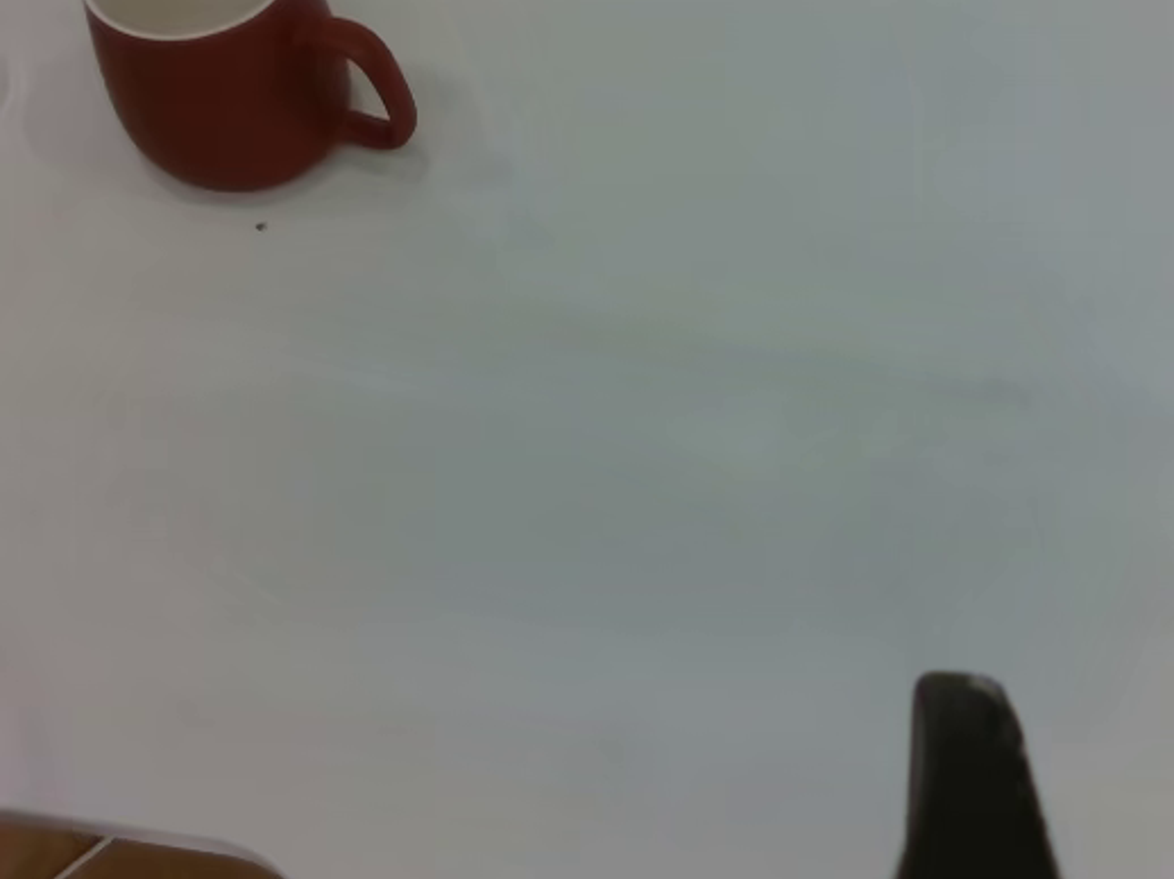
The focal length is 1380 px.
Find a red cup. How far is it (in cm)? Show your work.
Pixel: (216, 41)
Opposite edges: (106, 82), (330, 10)
Span in pixels = √((330 - 106)² + (82 - 10)²) = 235 px
Physical span ≈ 8.9 cm
Depth = focal length × physical span / span in pixels = 1380 × 8.9 / 235 = 52.3 cm
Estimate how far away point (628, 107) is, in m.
0.616
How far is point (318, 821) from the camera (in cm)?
45.5
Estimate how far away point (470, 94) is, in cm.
61.8
